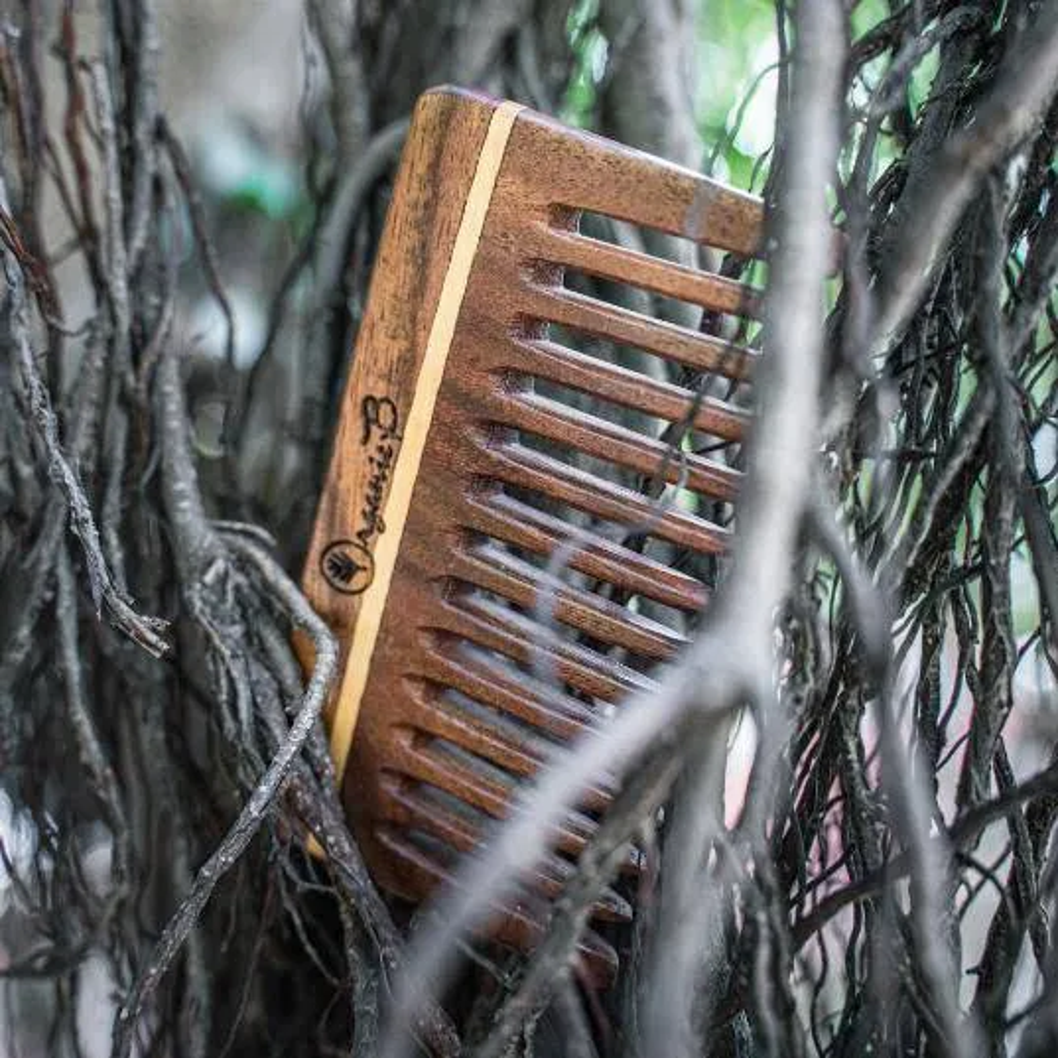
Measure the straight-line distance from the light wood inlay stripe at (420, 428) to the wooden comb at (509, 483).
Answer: Around 1.7 centimetres.
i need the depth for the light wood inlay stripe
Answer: Around 29.8 centimetres.
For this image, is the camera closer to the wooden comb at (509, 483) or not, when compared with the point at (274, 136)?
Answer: Yes.
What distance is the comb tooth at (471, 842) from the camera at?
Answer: Around 30.9 centimetres.
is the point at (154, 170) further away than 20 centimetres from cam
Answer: Yes.
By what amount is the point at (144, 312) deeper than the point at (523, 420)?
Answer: Around 4.7 centimetres.
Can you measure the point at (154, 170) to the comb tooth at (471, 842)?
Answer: Around 13.5 centimetres.
